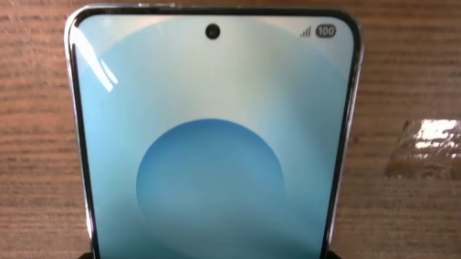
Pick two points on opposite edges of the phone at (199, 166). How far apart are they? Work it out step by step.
Real size ≈ 6.8 cm
Opposite edges: (82, 166), (341, 166)
Apparent size = 341 − 82 = 259 px
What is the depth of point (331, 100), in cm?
7.2
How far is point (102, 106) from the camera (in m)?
0.07
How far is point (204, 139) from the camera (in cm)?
7.4
